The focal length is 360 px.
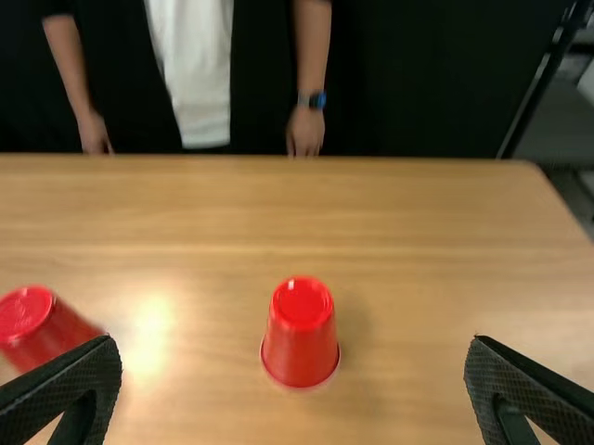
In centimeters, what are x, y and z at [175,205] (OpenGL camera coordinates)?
(-19.6, 3.2, -61.5)

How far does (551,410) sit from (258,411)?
0.381 meters

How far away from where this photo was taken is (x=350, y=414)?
0.389 m

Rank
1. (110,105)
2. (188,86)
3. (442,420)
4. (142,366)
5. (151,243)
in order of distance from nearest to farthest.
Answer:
(442,420), (142,366), (151,243), (188,86), (110,105)

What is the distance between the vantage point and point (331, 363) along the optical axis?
406mm

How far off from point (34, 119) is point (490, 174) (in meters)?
0.979

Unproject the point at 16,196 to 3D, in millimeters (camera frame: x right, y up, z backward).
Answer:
(-489, 50, -634)

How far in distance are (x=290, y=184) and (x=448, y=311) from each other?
0.331m

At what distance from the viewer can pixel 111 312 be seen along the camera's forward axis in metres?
0.476

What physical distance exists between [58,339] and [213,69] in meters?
0.484

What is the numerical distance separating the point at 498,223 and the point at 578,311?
166mm

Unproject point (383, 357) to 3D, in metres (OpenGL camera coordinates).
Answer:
(0.112, -0.161, -0.433)

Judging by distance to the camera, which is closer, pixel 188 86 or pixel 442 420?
pixel 442 420

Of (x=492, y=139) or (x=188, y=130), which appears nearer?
(x=188, y=130)

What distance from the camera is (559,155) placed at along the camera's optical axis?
135.3 centimetres

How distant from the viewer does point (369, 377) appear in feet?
1.367

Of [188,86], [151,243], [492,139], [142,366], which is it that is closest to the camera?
[142,366]

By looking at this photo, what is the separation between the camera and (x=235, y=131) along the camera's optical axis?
0.731 meters

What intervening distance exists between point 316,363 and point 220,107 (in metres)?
0.504

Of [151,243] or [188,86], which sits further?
[188,86]

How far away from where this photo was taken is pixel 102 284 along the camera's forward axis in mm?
506

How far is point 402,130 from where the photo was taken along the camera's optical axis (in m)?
0.873

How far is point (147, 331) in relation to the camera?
0.458 meters
